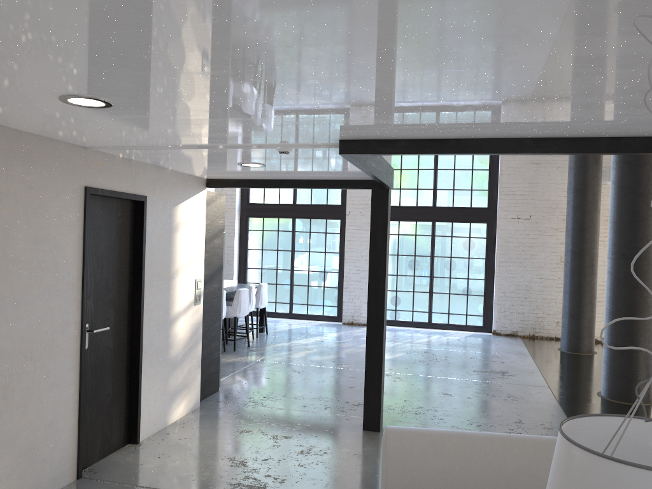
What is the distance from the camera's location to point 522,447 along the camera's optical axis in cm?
269

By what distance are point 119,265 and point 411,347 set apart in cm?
599

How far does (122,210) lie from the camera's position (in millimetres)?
4384

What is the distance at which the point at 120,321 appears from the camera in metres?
4.41

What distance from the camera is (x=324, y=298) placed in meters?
12.2

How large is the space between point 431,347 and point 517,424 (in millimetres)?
3949

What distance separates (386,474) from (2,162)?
266cm

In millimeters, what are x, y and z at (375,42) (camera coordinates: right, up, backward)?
(145, 619, -1657)

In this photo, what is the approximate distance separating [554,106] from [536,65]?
57cm

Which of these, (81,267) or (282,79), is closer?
(282,79)

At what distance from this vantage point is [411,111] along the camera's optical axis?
2.50m

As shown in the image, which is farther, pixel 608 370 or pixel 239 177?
pixel 608 370

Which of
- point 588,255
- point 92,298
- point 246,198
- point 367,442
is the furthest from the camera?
point 246,198

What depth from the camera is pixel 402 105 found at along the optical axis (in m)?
2.39

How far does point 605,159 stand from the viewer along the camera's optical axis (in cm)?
1054

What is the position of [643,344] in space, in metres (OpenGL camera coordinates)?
(3.56, -1.03, -6.34)

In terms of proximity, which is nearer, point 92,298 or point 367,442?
point 92,298

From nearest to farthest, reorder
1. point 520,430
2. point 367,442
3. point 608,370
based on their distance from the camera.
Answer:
point 367,442, point 520,430, point 608,370

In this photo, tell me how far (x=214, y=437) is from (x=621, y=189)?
5.16 meters

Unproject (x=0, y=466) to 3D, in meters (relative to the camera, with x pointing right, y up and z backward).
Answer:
(-1.87, -1.22, -3.24)

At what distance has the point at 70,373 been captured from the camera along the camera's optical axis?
3786 millimetres

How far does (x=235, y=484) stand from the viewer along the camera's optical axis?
3.91 meters

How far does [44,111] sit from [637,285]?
6130mm
